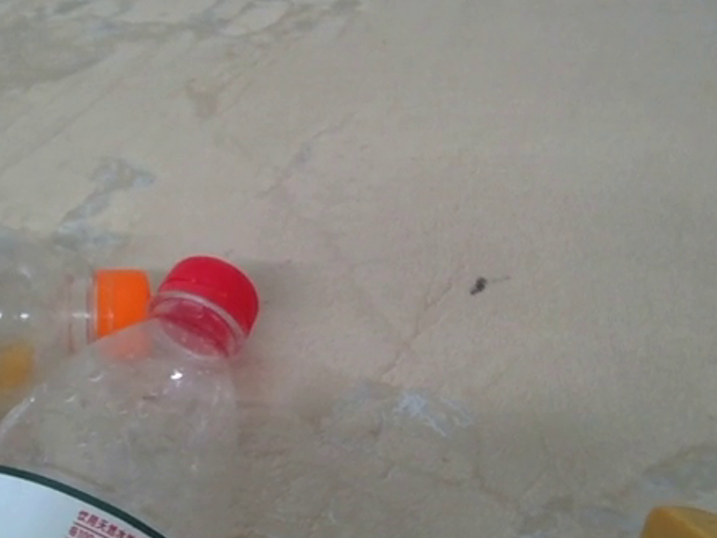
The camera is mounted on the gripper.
From the camera's perspective, should a hand pushing the red-capped bottle @ column 111, row 490 sideways toward the gripper start on its right or left side? left
Suppose a robot drags the red-capped bottle @ column 111, row 490 a little to the right. Relative to the image, is that away from the centre or toward the centre? toward the centre
